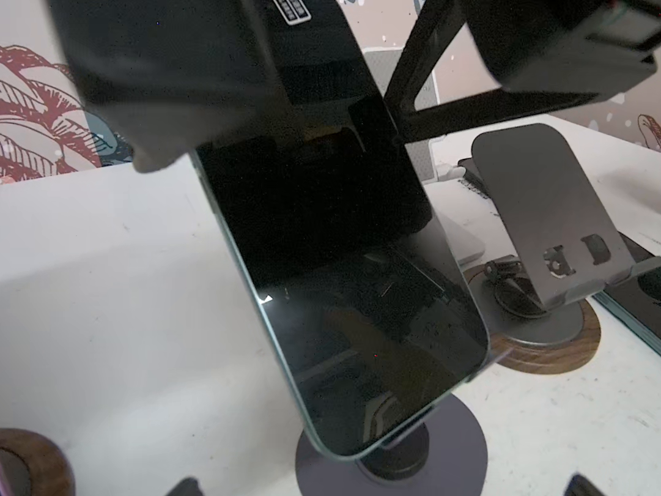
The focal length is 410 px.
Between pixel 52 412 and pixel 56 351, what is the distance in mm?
42

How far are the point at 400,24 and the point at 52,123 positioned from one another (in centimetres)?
43.8

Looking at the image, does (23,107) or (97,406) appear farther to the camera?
(23,107)

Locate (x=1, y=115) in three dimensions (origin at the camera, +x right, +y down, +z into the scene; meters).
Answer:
(-0.310, -0.118, 0.439)

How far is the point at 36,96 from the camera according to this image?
445 millimetres

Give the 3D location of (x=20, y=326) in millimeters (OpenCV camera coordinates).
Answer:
(-177, 43, 263)

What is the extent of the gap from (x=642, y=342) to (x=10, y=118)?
566 millimetres

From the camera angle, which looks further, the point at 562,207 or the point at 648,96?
the point at 648,96

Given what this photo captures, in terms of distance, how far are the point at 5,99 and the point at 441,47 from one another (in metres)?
0.457

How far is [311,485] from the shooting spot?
17.3cm

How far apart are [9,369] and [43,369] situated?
16mm

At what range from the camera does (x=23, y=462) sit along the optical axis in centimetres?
18.3

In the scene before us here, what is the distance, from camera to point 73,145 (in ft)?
1.551

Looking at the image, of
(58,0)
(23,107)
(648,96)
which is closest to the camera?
(58,0)

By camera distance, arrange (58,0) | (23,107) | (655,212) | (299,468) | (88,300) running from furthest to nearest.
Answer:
(23,107), (655,212), (88,300), (299,468), (58,0)

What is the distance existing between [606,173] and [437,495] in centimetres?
41.4

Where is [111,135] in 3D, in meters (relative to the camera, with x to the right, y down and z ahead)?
(-0.236, -0.115, 0.490)

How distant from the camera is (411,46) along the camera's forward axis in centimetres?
14.6

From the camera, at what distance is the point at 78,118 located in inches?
18.33

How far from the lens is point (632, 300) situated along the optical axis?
0.247 meters

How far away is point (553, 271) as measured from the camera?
0.195 meters

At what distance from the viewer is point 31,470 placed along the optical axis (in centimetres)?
17.9

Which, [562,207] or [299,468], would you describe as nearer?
[299,468]
